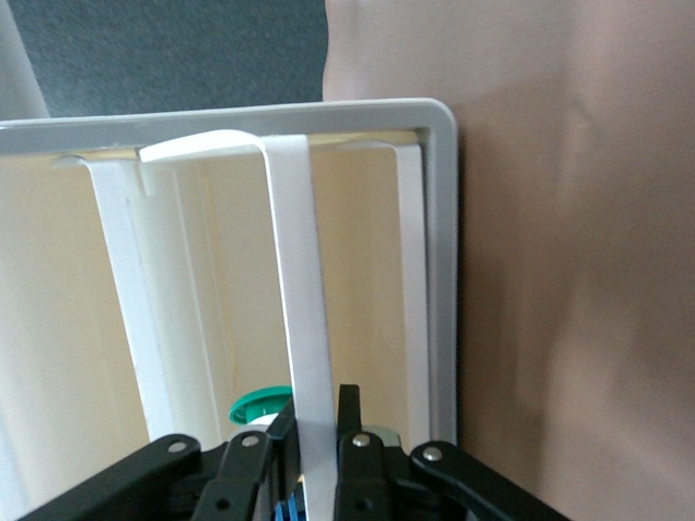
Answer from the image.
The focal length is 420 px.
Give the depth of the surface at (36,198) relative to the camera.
About 17.9cm
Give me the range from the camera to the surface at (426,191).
About 20.7cm
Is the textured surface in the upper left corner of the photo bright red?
No, it is not.
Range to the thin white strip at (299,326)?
About 12.5cm
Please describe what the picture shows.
A black gripper is positioned around a white strip at a pale, grey-rimmed container, with a green-topped object partly visible behind the gripper and a brownish surface on the right.
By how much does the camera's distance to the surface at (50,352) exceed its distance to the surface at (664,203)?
About 9.3cm
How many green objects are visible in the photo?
There is one green object visible.
